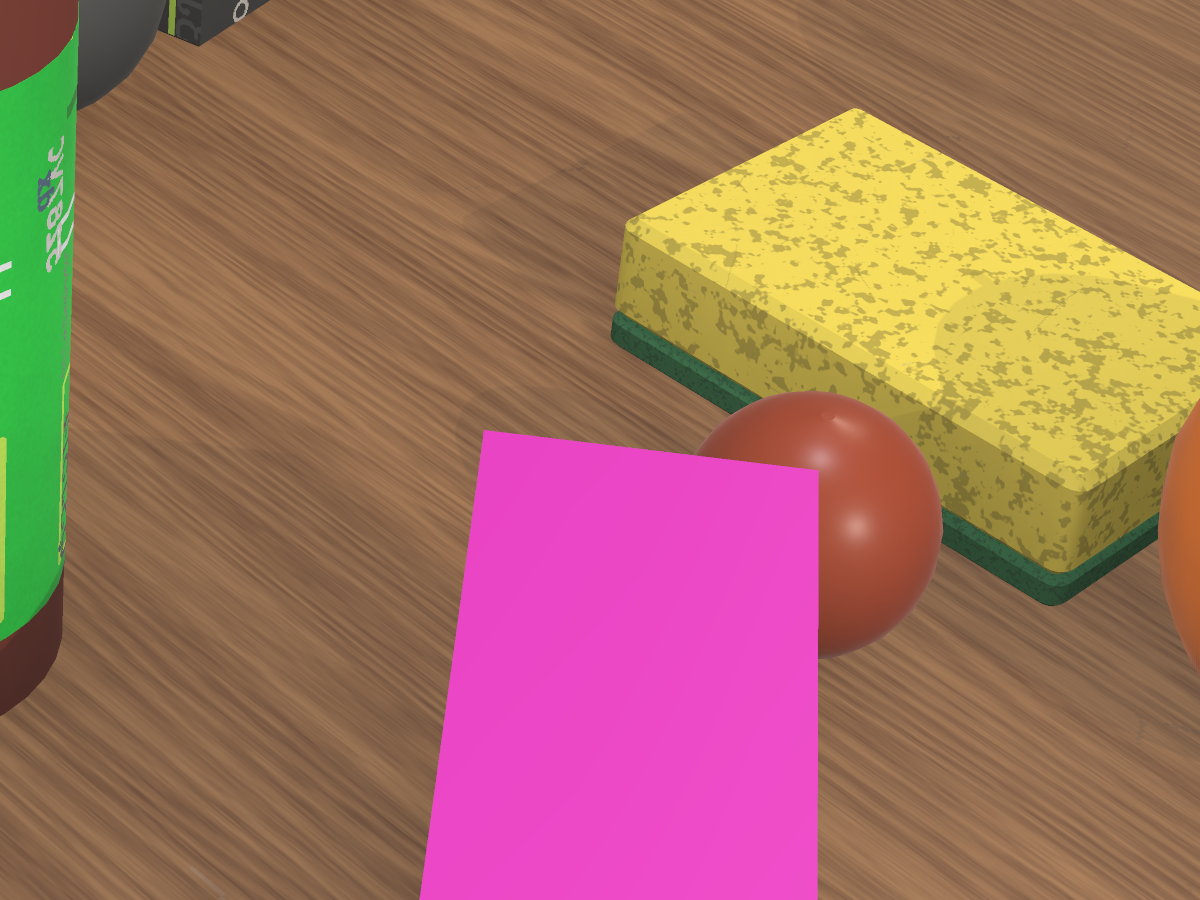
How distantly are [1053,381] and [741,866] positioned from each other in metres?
0.185

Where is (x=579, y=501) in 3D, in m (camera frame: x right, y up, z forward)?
(-0.003, -0.007, 0.483)

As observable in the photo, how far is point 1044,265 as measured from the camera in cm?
62.0

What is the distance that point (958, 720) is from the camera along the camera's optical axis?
1.829 ft

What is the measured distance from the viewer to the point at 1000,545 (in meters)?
0.586

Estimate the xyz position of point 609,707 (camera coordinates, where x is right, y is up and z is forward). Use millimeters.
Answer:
(1, -33, 448)

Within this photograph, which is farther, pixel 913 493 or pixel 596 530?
pixel 913 493

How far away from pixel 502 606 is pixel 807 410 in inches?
3.93

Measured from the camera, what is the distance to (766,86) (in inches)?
28.12

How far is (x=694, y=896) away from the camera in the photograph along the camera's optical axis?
0.422m

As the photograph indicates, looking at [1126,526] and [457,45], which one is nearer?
[1126,526]

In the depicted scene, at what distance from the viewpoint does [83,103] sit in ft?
2.162

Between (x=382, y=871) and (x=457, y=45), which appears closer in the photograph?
(x=382, y=871)

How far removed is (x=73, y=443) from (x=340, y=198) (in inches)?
3.70

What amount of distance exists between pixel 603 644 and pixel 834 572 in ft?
0.289

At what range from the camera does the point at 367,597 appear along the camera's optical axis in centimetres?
56.6

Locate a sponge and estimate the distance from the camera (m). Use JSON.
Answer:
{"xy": [932, 336], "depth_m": 0.597}

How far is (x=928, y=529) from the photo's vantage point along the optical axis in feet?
1.797
